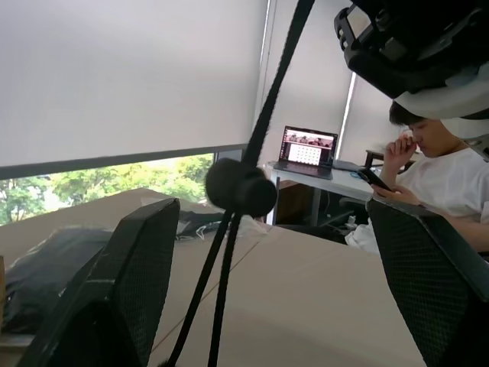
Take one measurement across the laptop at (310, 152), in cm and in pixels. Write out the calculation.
Actual size ≈ 26.4 cm
Opposite edges: (281, 146), (333, 157)
Apparent size = √((333 − 281)² + (157 − 146)²) = 53 px
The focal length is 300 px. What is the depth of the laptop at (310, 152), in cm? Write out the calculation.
Distance = focal length × actual size ÷ apparent size = 300 × 26.4 ÷ 53 = 149.4 cm
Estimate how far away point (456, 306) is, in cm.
6.1
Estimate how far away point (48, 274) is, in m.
0.294
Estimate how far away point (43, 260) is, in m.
0.315
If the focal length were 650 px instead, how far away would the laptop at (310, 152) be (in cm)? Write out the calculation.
Distance = focal length × actual size ÷ apparent size = 650 × 26.4 ÷ 53 = 323.8 cm
